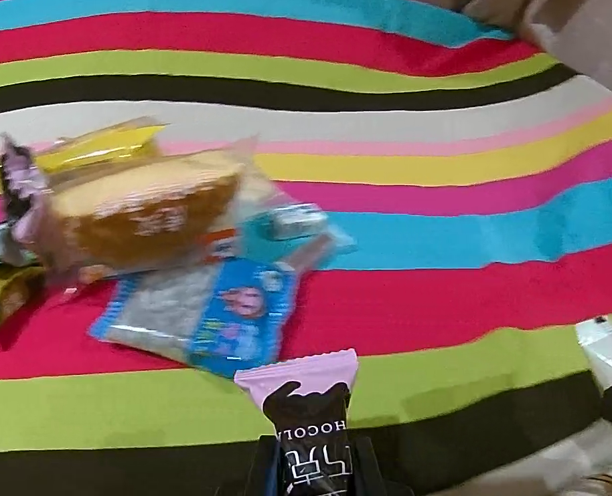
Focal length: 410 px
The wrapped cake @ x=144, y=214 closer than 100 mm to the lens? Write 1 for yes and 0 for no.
0

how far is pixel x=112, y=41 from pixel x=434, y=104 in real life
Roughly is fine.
385 mm

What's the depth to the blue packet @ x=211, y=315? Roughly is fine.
210 mm

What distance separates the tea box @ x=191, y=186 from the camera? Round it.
I can't see the tea box here.

